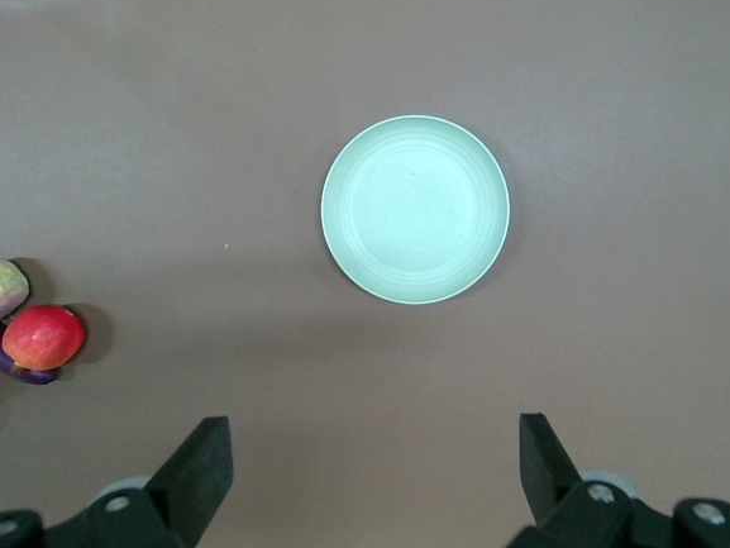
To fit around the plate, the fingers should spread 225 millimeters.
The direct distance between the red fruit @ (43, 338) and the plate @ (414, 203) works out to 472 millimeters.
